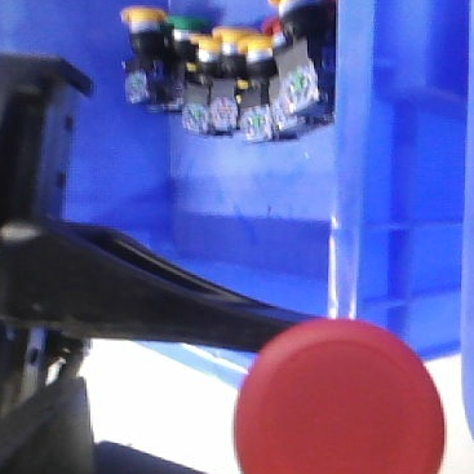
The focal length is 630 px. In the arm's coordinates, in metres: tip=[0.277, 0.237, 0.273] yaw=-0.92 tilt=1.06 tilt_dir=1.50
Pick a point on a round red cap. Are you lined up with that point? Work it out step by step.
Round red cap: at (339, 432)
Spot straight below the gripper: (295, 418)
Offset right in the image ≈ 0.013 m
Offset up in the image ≈ -0.002 m
Image right, in the arm's axes = (cos(yaw), sin(yaw)) = (cos(-0.92), sin(-0.92)) = (0.606, -0.796)
Image up, in the arm's axes = (-sin(yaw), cos(yaw)) = (0.796, 0.606)
Move = offset right · image right + offset up · image up = 0.013 · (0.606, -0.796) + (-0.002) · (0.796, 0.606) = (0.006, -0.012) m
New position = tip + move = (0.277, 0.237) + (0.006, -0.012) = (0.283, 0.225) m
Distance to move = √(0.006² + (-0.012)²) = 0.013 m
Lined up (within 0.02 m)? 0.013 < 0.02, so yes
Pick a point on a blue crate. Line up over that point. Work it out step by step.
Blue crate: at (390, 144)
Spot straight below the gripper: (295, 418)
Offset right in the image ≈ -0.032 m (measured in the arm's xy plane; from this camera angle, the point appears right of the landing spot)
Offset up in the image ≈ 0.082 m
Image right, in the arm's axes = (cos(yaw), sin(yaw)) = (cos(-0.92), sin(-0.92)) = (0.606, -0.796)
Image up, in the arm's axes = (-sin(yaw), cos(yaw)) = (0.796, 0.606)
Move = offset right · image right + offset up · image up = -0.032 · (0.606, -0.796) + 0.082 · (0.796, 0.606) = (0.046, 0.075) m
New position = tip + move = (0.277, 0.237) + (0.046, 0.075) = (0.323, 0.312) m
Distance to move = √(0.046² + 0.075²) = 0.088 m
Lined up already (within 0.02 m)? 0.088 ≥ 0.02, so no
